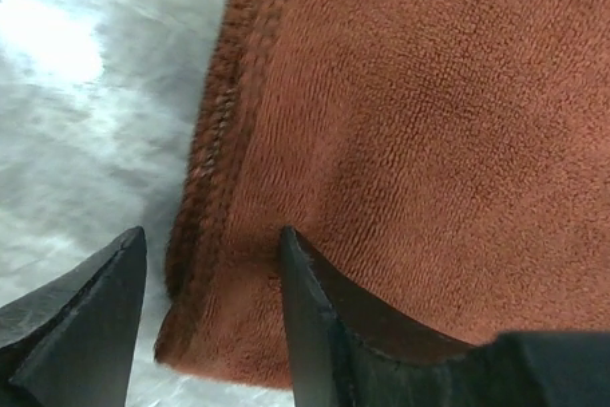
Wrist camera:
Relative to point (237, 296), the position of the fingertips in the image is higher.
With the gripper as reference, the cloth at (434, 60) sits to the right.
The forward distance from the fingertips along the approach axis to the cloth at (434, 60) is 2.3 cm.
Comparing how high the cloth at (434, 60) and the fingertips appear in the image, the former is higher.
